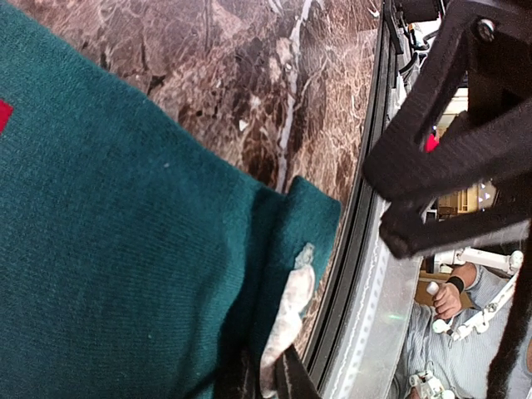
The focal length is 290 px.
How far laterally do the gripper fingers have to travel to be aligned with the dark teal-green fabric sock, in centimetres? No need to be exact.
Left: 3cm
depth from camera for the dark teal-green fabric sock
In centimetres, please. No need to be exact.
Approx. 6cm
